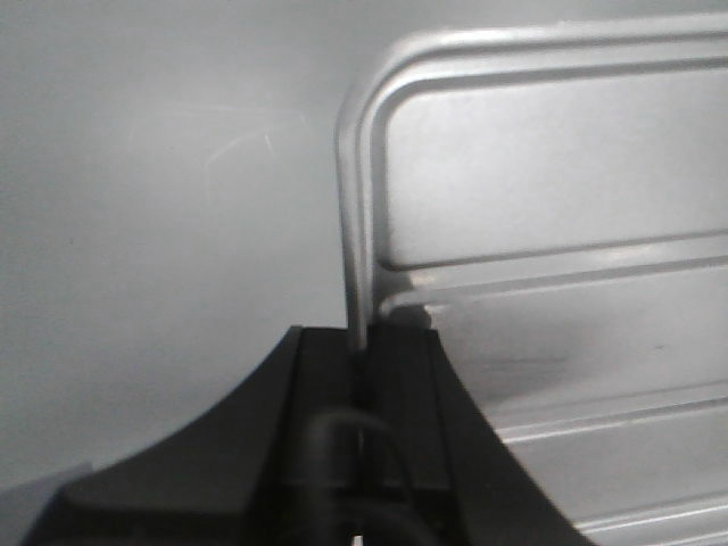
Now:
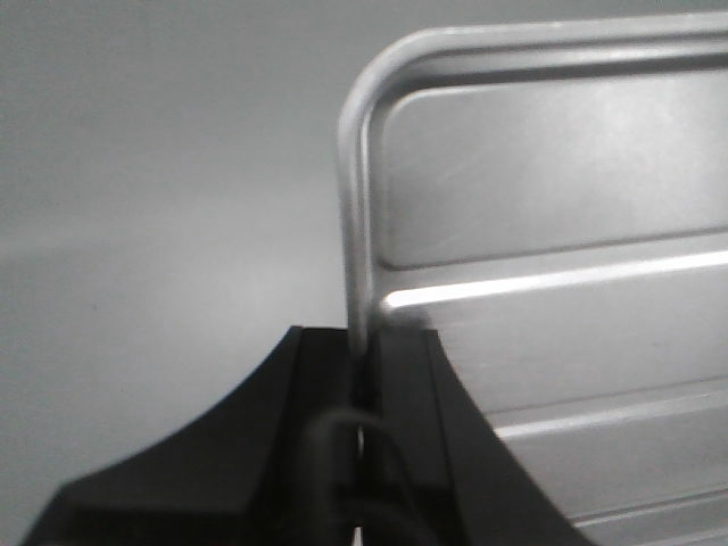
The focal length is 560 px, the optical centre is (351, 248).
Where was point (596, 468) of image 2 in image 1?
[592, 466]
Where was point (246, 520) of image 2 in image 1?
on the gripper
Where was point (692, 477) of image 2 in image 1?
[689, 476]
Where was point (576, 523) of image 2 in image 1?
[573, 522]
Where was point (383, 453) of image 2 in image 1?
on the gripper
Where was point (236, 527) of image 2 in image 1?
on the gripper
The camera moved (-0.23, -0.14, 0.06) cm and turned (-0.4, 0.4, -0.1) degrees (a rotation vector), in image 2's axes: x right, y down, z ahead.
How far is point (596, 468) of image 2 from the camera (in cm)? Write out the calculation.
Same point in image 1: (592, 466)
Lens distortion: small
Corrected for the turn = (592, 466) rotated by (0.4, -0.4, 0.1) degrees = (586, 461)
Parallax in x = 586 - 596 = -10 px
Pixels from centre = 586 - 351 = 235 px
Depth = (focal length * move right - pixels from centre * move ahead) / parallax = (560 * (-0.23) - 235 * 0.06) / (-10) = (-128.8 - 14.1) / (-10) = -142.9 / (-10) = 14.3 cm
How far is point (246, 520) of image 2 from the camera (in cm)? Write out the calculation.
Same point in image 1: it moves with the camera, so can't triangulate
Depth by eye ≈ 5.7 cm
